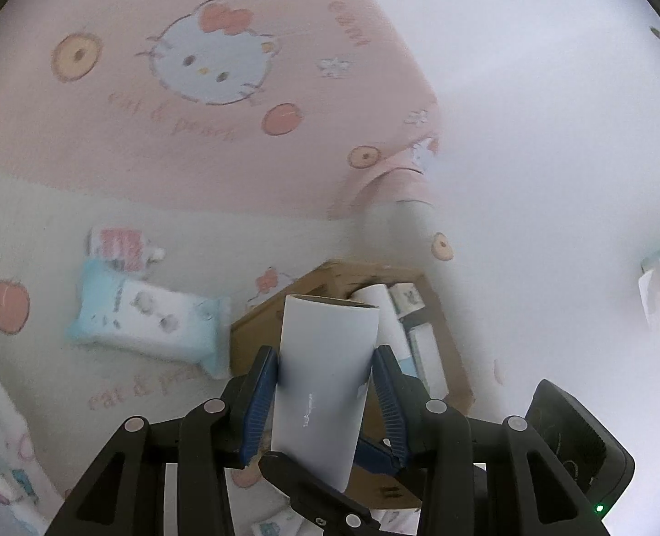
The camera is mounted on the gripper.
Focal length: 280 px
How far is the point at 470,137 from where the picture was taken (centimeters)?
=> About 57 cm.
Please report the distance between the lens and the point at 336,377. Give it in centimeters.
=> The depth is 11 cm.
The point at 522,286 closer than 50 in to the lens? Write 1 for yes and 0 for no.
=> 1
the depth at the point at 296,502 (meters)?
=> Maybe 0.09 m.
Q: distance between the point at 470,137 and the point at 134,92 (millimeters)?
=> It comes to 680 mm.
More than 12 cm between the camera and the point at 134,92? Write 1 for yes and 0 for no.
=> 1
